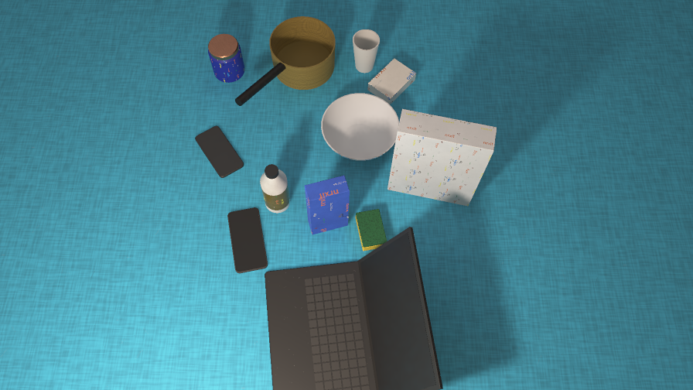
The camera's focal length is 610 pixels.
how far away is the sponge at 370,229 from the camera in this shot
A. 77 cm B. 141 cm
B
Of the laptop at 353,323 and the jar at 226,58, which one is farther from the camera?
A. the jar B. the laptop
A
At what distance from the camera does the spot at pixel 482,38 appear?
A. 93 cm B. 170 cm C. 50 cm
B
